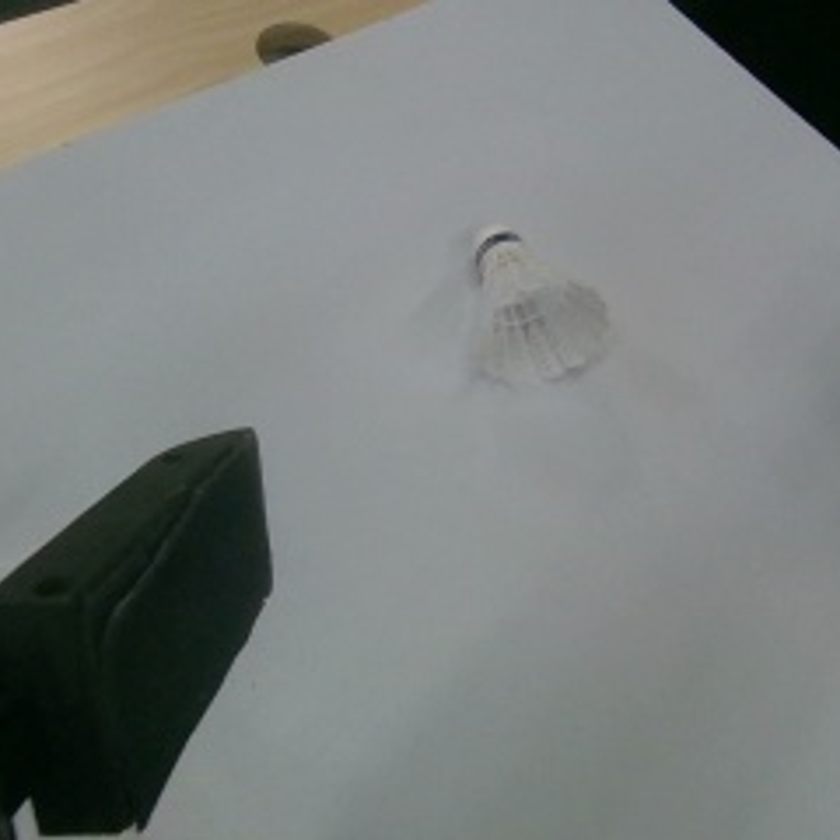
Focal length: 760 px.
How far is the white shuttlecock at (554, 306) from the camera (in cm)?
37.7
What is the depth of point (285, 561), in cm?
29.8
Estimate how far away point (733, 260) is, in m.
0.443
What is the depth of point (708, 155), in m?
0.476
